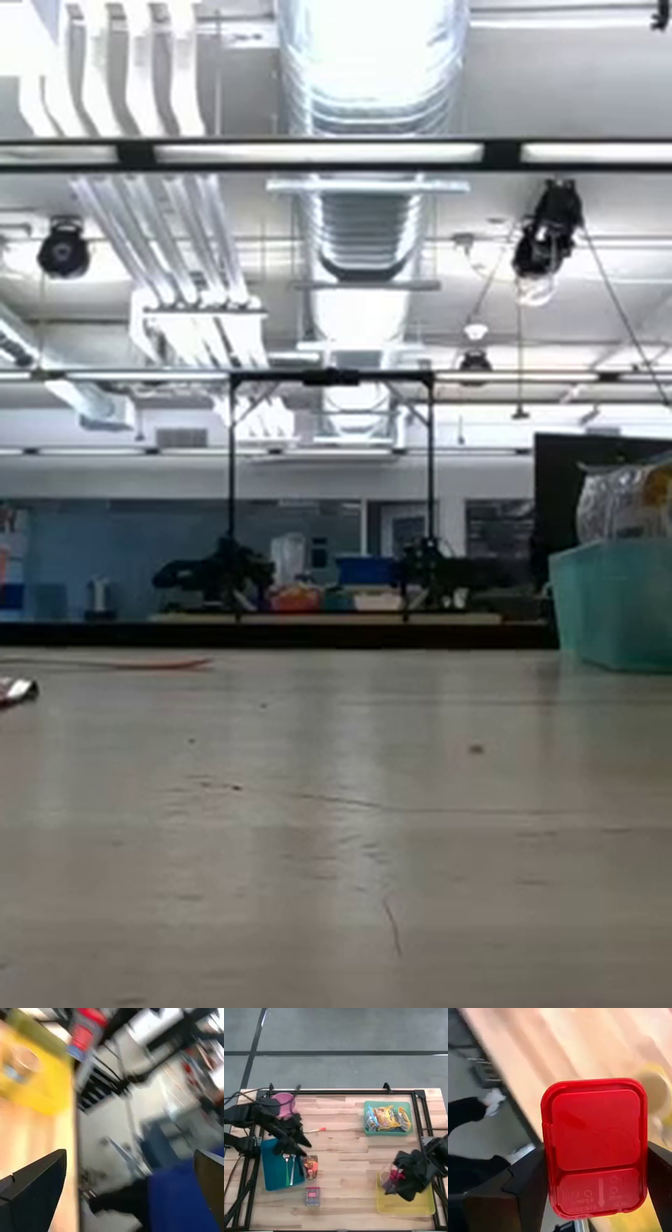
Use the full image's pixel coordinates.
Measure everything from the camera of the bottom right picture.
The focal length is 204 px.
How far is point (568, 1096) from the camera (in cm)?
8.5
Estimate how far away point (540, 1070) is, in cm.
39.5
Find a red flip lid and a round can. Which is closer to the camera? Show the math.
Red flip lid: at (594, 1148), depth ≈ 8.9 cm
Round can: at (656, 1089), depth ≈ 23.4 cm
Compare the depths: 8.9 < 23.4
Closer: red flip lid
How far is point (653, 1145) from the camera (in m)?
0.101
